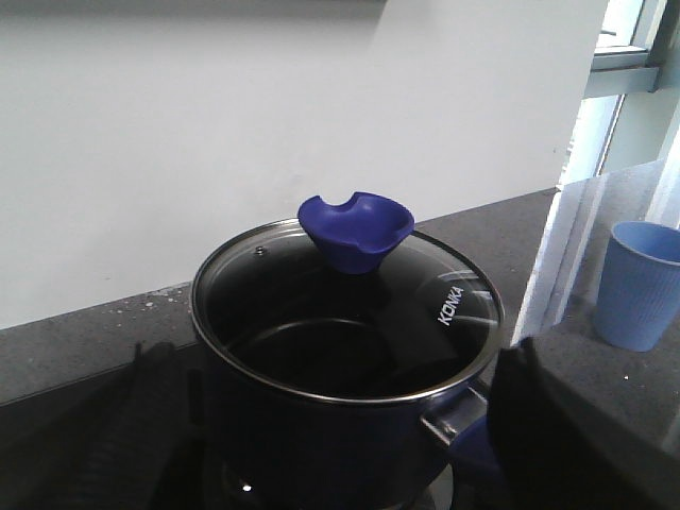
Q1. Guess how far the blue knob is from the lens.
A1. 278 mm

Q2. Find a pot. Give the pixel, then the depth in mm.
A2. (340, 426), 234 mm

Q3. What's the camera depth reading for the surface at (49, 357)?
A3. 437 mm

